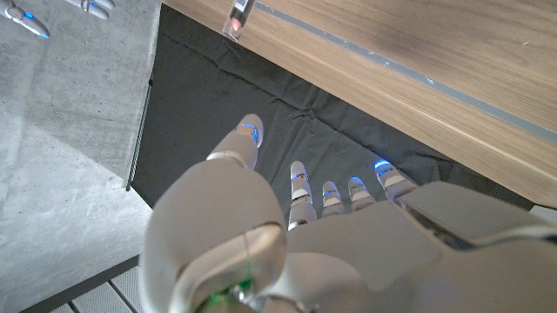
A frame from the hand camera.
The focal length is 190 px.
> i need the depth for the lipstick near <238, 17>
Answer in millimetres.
About 197 millimetres.
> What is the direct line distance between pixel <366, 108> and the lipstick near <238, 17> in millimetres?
Around 348 millimetres, point to point.
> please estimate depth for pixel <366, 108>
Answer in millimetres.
446 millimetres or so.
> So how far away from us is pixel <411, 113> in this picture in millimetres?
Maybe 328 millimetres.
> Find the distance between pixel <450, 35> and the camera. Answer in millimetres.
152 millimetres from the camera.
